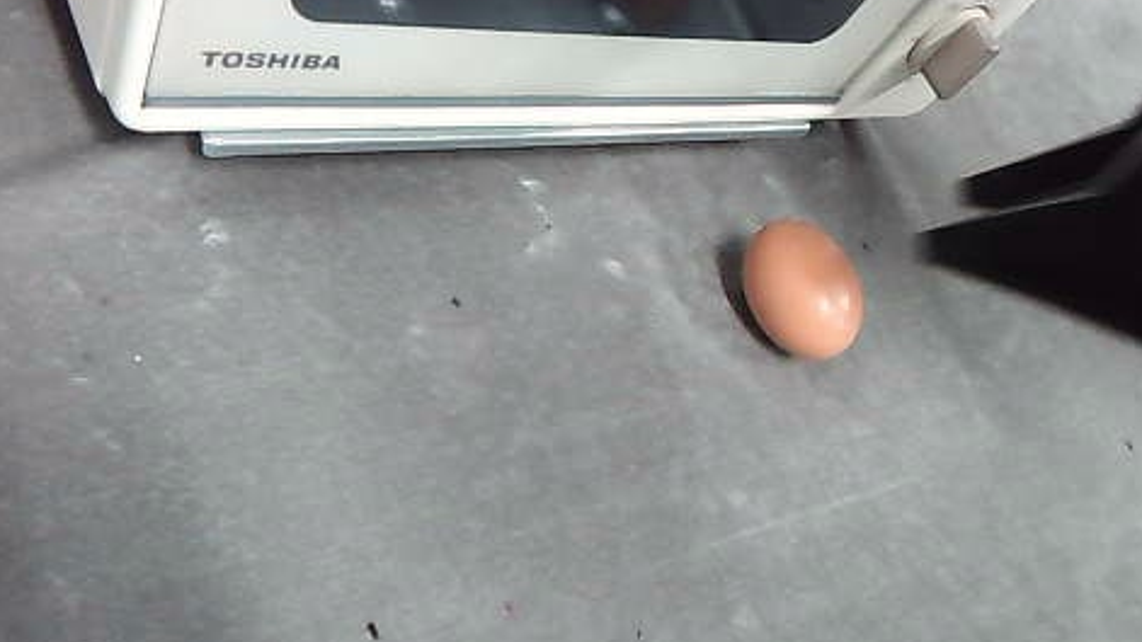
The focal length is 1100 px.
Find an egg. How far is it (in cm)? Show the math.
Pixel: (803, 291)
Opposite edges: (767, 224), (834, 358)
Size in pixels = √((834 - 767)² + (358 - 224)²) = 150 px
Physical size ≈ 6.2 cm
Depth = focal length · physical size / size in pixels = 1100 · 6.2 / 150 = 45.5 cm
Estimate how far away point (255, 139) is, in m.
0.351
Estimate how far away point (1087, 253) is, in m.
0.396
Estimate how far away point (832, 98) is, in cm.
49.3
